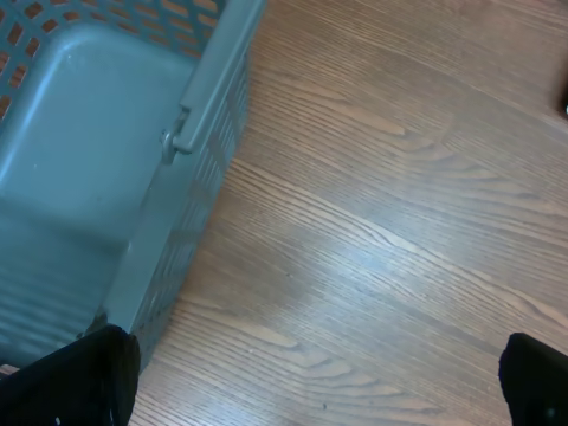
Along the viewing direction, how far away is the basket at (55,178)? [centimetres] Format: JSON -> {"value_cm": 45.0}
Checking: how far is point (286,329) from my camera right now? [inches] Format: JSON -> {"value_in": 17.3}
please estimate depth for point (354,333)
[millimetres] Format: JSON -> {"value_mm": 437}
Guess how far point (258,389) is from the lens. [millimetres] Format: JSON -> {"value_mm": 433}
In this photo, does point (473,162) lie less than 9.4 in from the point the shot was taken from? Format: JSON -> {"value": false}
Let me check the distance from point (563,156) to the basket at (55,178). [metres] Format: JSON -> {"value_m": 0.609}
